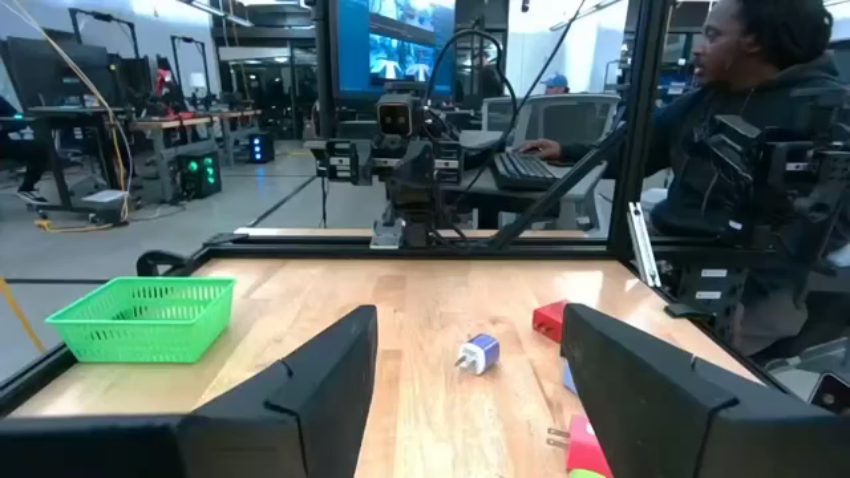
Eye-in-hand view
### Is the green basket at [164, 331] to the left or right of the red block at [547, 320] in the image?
Left

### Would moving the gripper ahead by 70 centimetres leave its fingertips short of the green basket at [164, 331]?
No

